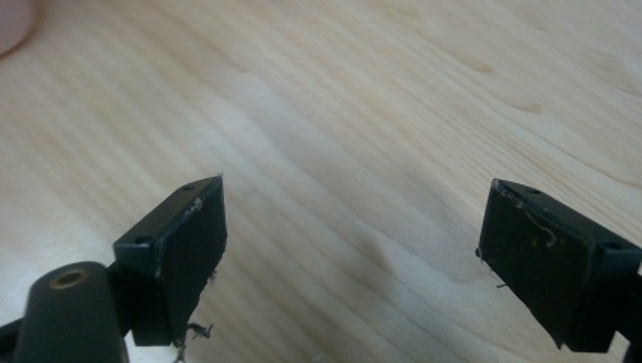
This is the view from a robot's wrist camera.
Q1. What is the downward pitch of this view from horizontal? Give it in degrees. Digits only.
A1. 67

